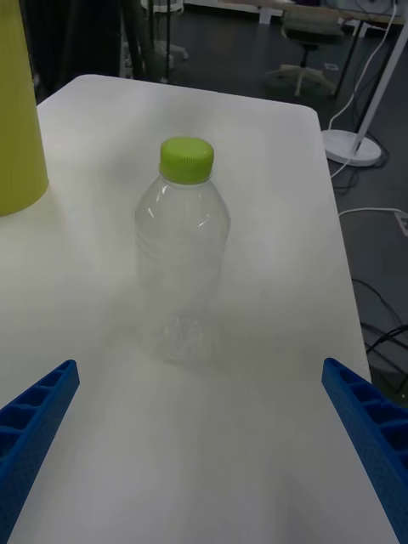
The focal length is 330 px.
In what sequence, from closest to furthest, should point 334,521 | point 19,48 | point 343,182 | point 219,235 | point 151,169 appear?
point 219,235
point 334,521
point 19,48
point 151,169
point 343,182

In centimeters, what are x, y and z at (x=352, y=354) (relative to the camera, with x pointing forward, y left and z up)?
(34.5, -15.5, -8.3)

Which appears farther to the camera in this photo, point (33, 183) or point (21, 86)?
point (33, 183)

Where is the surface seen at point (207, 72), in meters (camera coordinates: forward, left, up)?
(3.396, -0.053, 2.057)

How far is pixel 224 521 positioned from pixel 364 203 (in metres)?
2.01

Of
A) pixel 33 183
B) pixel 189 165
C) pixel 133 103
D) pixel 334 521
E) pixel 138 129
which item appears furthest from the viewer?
pixel 133 103

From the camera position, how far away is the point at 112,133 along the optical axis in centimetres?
63.8

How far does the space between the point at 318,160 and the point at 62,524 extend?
64.4 cm

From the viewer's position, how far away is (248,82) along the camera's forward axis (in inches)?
127.78

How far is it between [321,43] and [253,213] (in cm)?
286.0

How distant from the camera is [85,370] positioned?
30.9cm

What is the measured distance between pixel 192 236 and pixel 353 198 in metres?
2.01

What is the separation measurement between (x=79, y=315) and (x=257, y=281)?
0.21 meters

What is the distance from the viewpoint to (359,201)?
1.95 metres

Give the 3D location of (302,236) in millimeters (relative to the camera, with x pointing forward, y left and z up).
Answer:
(470, -140, 52)

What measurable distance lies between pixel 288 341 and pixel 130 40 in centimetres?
133.8

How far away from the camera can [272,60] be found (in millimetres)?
3827

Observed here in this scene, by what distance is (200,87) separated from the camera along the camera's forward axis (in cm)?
309.0

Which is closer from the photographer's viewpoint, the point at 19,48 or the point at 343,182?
the point at 19,48

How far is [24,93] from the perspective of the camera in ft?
1.26

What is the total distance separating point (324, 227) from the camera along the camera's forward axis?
0.49 m

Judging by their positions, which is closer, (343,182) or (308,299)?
(308,299)

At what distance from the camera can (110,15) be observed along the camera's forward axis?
3.877ft
